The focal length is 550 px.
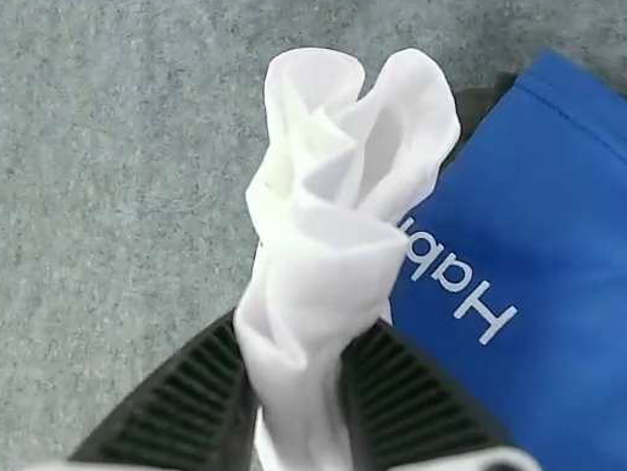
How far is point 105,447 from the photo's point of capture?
0.084 metres

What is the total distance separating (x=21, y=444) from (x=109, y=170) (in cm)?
20.8

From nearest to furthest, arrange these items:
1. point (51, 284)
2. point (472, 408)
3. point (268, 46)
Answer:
1. point (472, 408)
2. point (268, 46)
3. point (51, 284)

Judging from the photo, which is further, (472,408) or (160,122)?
(160,122)

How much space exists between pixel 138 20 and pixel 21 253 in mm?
176

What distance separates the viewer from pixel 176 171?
320mm

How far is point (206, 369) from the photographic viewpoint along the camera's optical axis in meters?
0.102

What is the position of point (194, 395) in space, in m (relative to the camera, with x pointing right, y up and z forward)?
(-0.020, -0.027, 0.095)

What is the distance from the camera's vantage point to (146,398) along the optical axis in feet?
0.308

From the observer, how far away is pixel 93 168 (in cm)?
34.6

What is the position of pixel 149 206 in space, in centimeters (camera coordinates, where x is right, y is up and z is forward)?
(-9.7, 1.7, 33.1)

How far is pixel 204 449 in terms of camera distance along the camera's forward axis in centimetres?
8.5

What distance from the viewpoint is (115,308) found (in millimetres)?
350

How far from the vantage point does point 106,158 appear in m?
0.340

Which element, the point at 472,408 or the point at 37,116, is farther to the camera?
the point at 37,116

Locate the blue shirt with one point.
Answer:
(582, 332)

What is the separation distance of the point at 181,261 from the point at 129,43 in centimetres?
13.0

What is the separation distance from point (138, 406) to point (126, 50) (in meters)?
0.281
